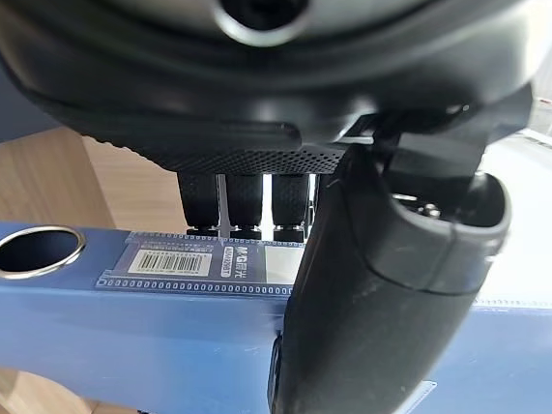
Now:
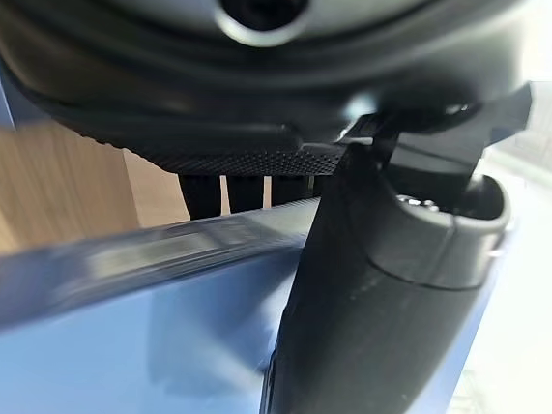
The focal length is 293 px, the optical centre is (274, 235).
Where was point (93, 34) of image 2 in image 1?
on the gripper
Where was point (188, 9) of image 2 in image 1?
on the gripper
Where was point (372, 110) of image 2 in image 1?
on the gripper
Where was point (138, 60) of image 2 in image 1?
on the gripper
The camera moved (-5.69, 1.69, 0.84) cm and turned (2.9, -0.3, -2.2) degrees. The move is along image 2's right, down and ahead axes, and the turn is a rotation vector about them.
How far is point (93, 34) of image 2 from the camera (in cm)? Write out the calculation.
Same point in image 1: it moves with the camera, so can't triangulate
Depth ≈ 4.2 cm
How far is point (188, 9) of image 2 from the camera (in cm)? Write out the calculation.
Same point in image 1: it moves with the camera, so can't triangulate
Depth ≈ 3.9 cm
